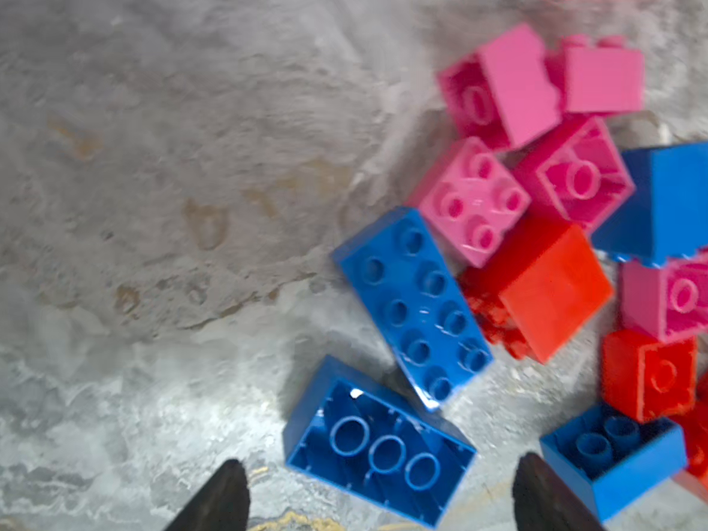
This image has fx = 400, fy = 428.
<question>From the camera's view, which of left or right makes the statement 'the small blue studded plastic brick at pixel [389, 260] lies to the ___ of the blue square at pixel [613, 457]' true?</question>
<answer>left</answer>
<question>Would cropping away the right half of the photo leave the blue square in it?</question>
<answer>no</answer>
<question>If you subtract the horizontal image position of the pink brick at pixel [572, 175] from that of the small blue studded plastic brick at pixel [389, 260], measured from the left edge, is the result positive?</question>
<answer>no</answer>
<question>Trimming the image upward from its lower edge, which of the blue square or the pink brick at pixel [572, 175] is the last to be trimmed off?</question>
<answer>the pink brick</answer>
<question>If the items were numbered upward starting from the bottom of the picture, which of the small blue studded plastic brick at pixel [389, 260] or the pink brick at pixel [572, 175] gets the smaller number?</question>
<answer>the small blue studded plastic brick</answer>
